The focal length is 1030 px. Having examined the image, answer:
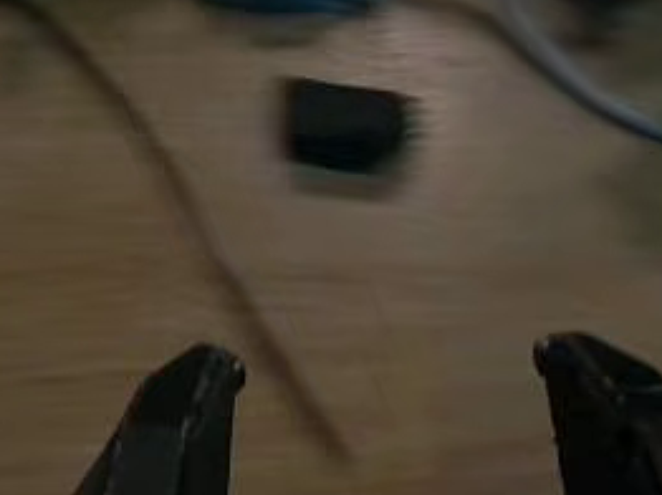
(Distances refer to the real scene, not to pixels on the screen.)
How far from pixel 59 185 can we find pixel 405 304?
3.45 inches

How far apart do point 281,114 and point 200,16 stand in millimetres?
48

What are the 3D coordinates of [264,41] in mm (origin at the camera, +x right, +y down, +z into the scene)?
(-18, -53, 266)

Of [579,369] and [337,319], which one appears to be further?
[337,319]

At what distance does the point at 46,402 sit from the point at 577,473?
0.14 m

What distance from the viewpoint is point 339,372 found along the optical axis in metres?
0.21

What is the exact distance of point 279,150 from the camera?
246mm

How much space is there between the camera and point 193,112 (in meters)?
0.25

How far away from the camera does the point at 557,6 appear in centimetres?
26.6

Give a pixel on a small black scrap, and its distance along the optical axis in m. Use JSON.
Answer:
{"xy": [344, 125], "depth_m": 0.236}

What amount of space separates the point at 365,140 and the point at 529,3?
6.6 cm

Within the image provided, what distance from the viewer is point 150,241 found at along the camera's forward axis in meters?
0.23

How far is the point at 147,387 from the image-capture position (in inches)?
3.85

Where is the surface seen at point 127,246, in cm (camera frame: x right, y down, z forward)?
(-4.6, 0.0, 23.3)

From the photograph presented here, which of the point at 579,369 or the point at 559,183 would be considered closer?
the point at 579,369

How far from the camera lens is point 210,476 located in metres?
0.09

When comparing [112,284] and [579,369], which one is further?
[112,284]

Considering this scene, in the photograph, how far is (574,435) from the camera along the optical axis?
0.11 metres
